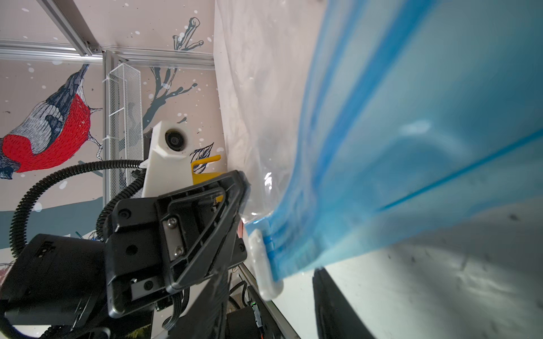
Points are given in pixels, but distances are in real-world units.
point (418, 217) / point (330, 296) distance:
4.9 centimeters
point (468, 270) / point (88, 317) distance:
22.1 centimeters
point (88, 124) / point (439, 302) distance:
88.6 centimeters
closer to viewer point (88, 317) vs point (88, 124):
point (88, 317)
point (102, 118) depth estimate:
64.4 centimeters
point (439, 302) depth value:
7.7 centimeters
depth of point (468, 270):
6.7 centimeters
